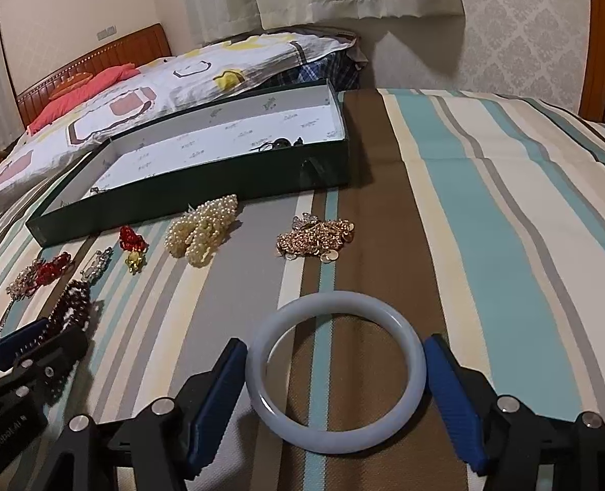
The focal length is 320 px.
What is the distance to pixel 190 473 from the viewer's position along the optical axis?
59 mm

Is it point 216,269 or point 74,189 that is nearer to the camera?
point 216,269

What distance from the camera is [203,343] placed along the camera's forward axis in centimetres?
14.0

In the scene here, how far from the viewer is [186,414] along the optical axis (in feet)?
0.235

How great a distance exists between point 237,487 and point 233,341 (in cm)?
5.7

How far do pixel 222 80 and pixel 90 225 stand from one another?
65.7 centimetres

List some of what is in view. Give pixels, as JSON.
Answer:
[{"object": "pale blue-white bangle", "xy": [338, 299]}]

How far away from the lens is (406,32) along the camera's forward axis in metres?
0.736

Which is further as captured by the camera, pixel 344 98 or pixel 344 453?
pixel 344 98

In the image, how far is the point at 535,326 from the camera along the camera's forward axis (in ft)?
0.361

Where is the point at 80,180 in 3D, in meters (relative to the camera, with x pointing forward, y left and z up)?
(0.327, 0.289, 0.088)

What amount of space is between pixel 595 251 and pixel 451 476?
161mm

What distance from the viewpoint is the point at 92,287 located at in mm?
189

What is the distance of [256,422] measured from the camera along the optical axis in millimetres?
107

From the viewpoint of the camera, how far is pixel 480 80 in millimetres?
659

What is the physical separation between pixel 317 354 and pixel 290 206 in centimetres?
11.4

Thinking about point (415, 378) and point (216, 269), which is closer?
point (415, 378)

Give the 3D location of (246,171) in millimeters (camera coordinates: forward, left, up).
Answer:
(216, 40, 52)
